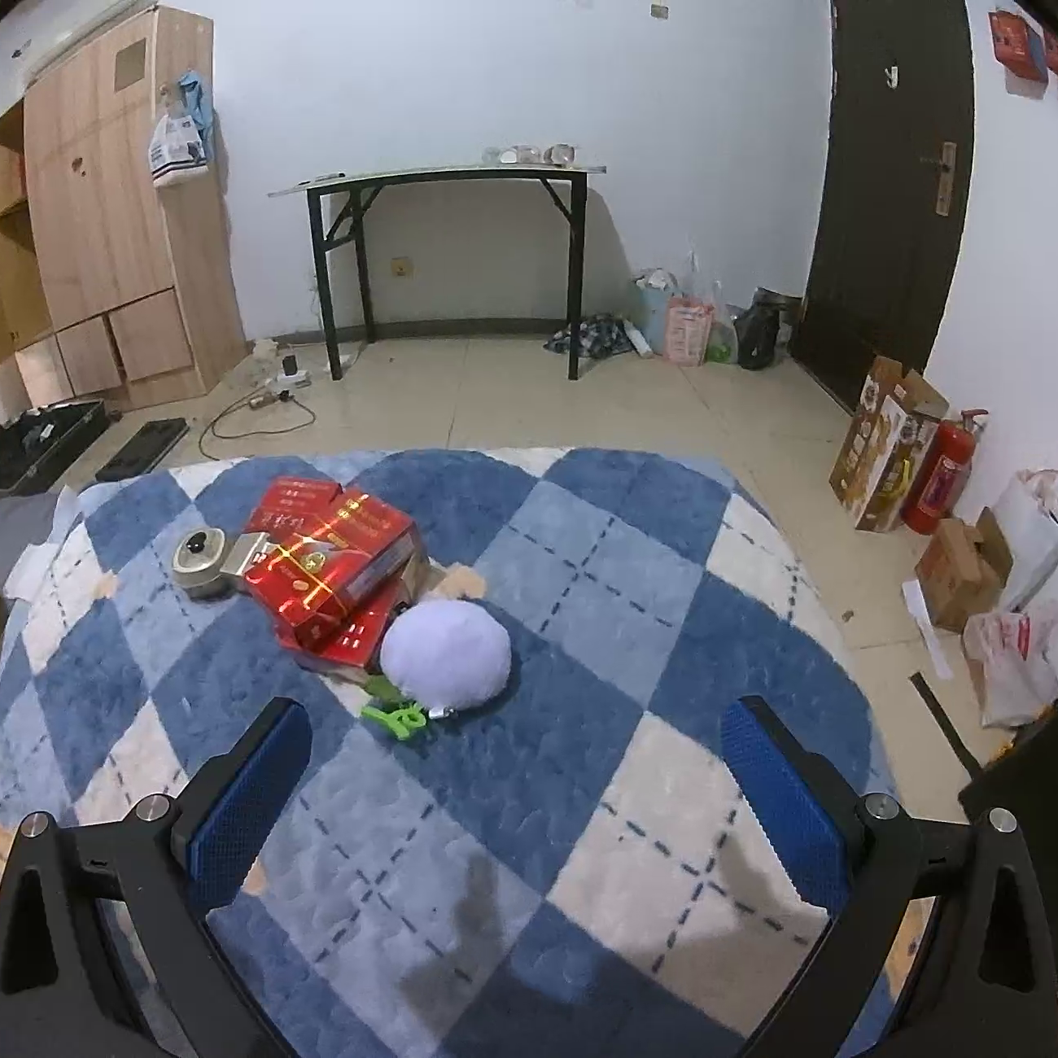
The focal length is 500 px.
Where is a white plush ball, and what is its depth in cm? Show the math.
Position in the image: (446, 649)
Edges: (404, 612), (491, 698)
Size in pixels = sqrt((491 - 404)^2 + (698 - 612)^2) = 122 px
True size: about 6.4 cm
Depth = focal length * true size / size in pixels = 500 * 6.4 / 122 = 26.2 cm
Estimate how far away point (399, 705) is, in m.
0.246
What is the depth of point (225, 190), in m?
1.378
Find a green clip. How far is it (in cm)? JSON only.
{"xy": [400, 720], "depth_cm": 23.4}
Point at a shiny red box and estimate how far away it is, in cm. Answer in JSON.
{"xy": [332, 562], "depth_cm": 26.7}
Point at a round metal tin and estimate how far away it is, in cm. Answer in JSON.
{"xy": [205, 562], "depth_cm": 29.5}
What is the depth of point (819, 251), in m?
1.562
